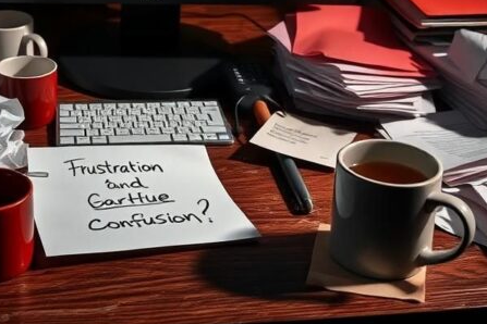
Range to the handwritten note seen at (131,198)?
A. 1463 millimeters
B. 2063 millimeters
A
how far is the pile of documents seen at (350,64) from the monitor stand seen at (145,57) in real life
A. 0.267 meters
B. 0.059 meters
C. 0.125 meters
A
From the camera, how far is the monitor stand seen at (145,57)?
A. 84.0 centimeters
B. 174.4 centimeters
B
